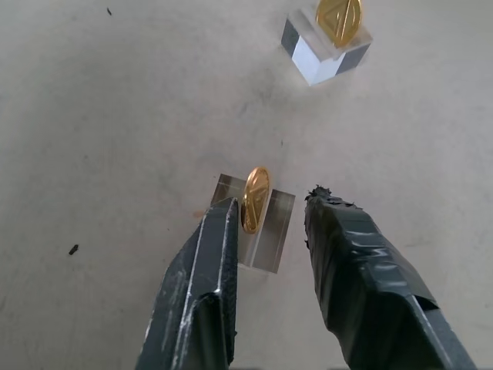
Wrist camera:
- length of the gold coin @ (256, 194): 2.6 cm.
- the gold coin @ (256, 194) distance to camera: 11.7 cm.
